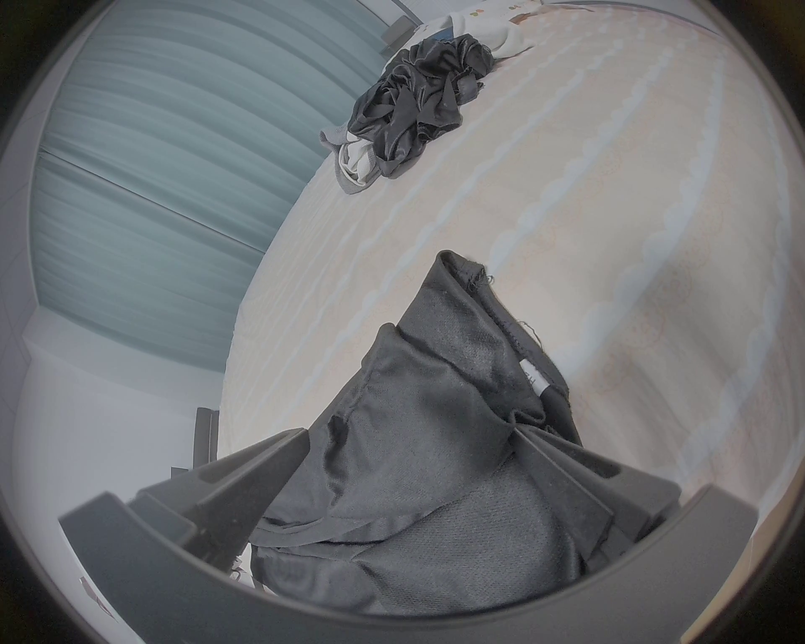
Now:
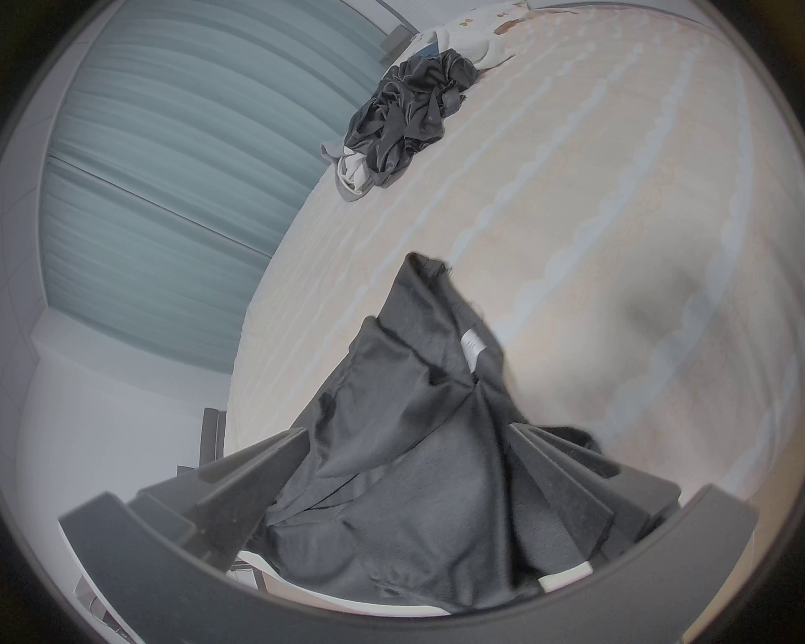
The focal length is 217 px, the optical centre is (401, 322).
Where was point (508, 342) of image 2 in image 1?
[575, 376]
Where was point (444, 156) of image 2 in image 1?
[466, 145]
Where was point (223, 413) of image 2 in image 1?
[216, 413]
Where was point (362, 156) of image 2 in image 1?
[368, 143]
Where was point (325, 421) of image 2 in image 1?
[336, 449]
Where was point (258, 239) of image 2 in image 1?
[252, 235]
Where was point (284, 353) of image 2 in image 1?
[279, 361]
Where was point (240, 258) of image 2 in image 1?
[232, 255]
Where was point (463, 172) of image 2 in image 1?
[495, 162]
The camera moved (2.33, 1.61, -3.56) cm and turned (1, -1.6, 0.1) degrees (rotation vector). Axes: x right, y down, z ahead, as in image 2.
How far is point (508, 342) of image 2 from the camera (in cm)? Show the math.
Same point in image 1: (575, 376)
Lens distortion: too large to triangulate
Depth by eye ~ 12.0 cm
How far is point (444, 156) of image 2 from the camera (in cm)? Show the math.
Same point in image 1: (466, 145)
Lens distortion: too large to triangulate
Depth by eye ~ 22.8 cm
